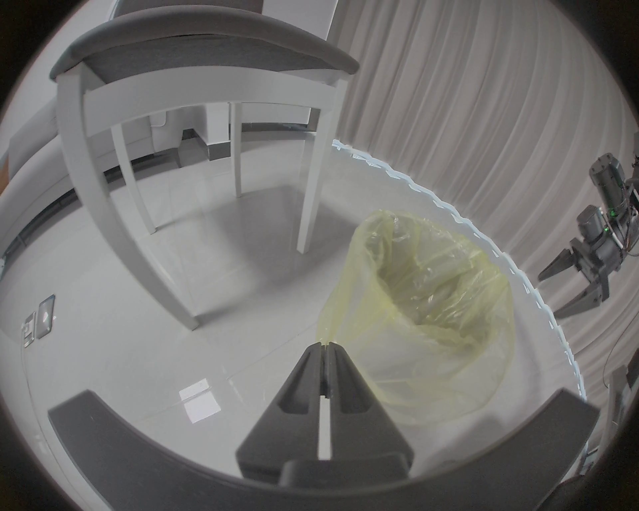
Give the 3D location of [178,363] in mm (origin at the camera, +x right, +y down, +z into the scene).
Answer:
(-268, 204, 238)

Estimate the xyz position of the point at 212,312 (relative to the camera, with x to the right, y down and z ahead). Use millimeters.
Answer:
(-229, 120, 322)

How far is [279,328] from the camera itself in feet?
1.106

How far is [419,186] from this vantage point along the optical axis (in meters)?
1.179

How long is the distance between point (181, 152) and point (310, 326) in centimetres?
134.8

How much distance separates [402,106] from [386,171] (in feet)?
1.835

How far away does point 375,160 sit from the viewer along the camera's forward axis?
136.3cm

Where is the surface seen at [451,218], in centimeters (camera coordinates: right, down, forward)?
(91.2, -26.6, 100.3)

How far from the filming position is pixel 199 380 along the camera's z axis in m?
0.232

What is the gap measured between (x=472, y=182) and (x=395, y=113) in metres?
0.787

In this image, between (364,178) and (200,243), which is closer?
(200,243)

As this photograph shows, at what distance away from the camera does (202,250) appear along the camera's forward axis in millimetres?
419

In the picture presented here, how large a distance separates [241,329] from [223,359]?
7.0cm

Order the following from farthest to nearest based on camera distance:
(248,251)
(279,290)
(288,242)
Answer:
(288,242), (248,251), (279,290)

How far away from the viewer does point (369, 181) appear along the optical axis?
101.6 cm

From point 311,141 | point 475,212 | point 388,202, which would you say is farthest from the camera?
point 311,141

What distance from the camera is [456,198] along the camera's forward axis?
41.13 inches

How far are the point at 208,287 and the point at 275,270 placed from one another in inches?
6.63

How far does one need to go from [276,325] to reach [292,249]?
0.734 feet

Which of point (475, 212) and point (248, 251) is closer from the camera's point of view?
point (248, 251)

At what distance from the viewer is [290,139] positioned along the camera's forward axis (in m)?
1.358

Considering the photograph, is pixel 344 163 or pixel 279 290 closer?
pixel 279 290

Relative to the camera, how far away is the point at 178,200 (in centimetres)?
53.7
